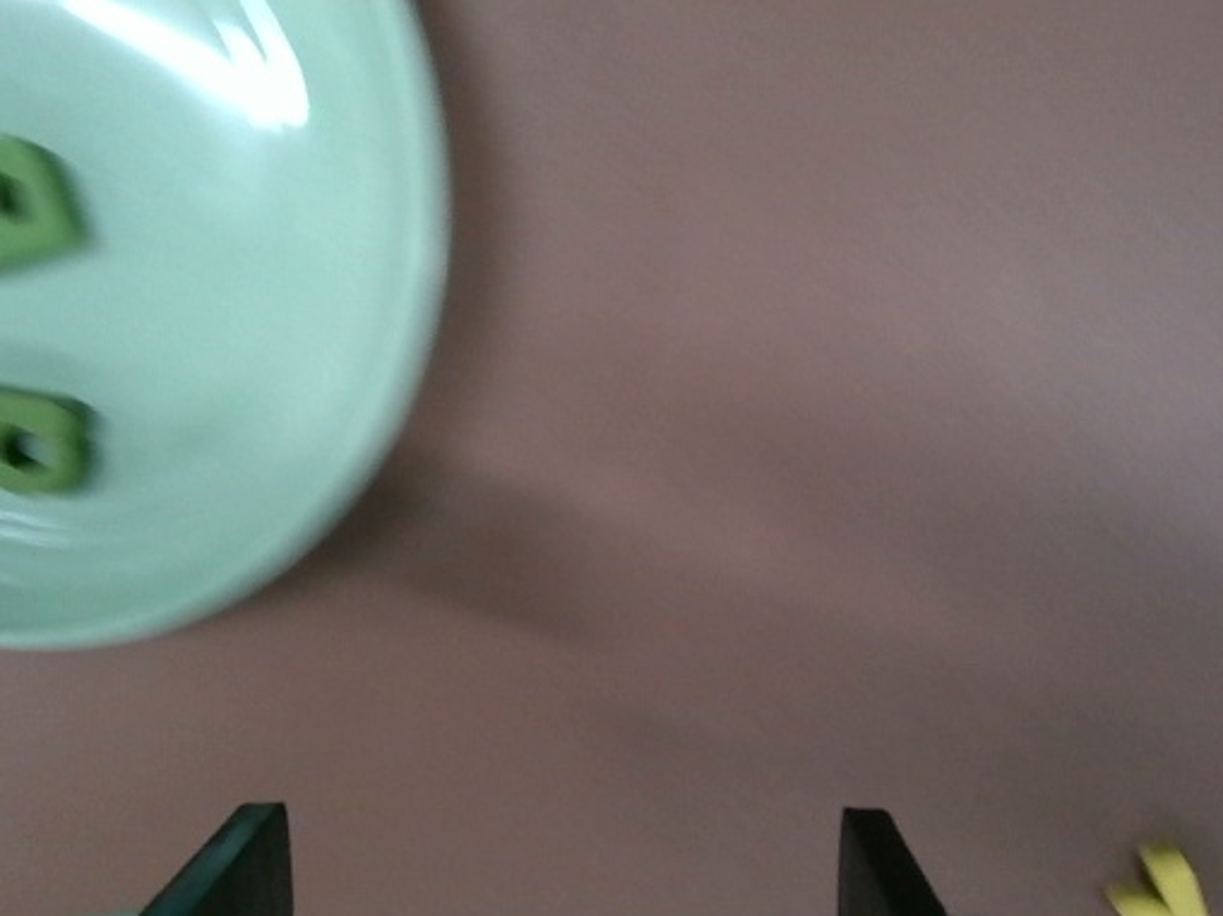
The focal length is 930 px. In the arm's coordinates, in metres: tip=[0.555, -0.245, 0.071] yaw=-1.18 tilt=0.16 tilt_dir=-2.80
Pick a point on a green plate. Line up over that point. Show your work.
Green plate: at (147, 207)
Going straight down, the gripper lands at: (584, 674)
Offset right in the picture: about -0.094 m
Offset up in the picture: about 0.116 m
Picture right, in the arm's axes = (cos(yaw), sin(yaw)) = (cos(-1.18), sin(-1.18)) = (0.381, -0.925)
Picture up, in the arm's axes = (-sin(yaw), cos(yaw)) = (0.925, 0.381)
Move = offset right * picture right + offset up * picture up = -0.094 * (0.381, -0.925) + 0.116 * (0.925, 0.381) = (0.071, 0.131) m
New position = tip + move = (0.555, -0.245) + (0.071, 0.131) = (0.626, -0.114) m
Distance to move = sqrt(0.071^2 + 0.131^2) = 0.149 m
Lined up before the move (within 0.02 m)? 0.149 >= 0.02, so no
